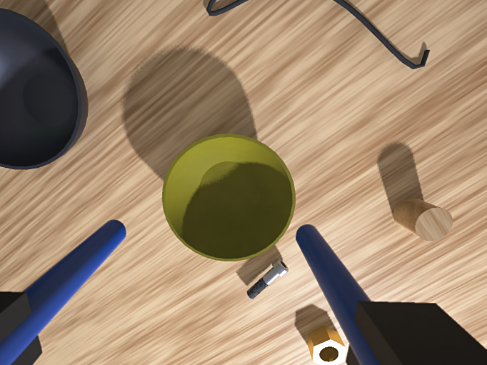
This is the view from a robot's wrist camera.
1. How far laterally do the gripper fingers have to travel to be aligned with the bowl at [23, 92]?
20.8cm to the left
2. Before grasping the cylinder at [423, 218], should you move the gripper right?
yes
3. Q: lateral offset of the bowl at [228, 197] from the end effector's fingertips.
0.8cm to the right
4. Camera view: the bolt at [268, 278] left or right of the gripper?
right
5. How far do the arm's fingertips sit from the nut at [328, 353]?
about 29.0cm
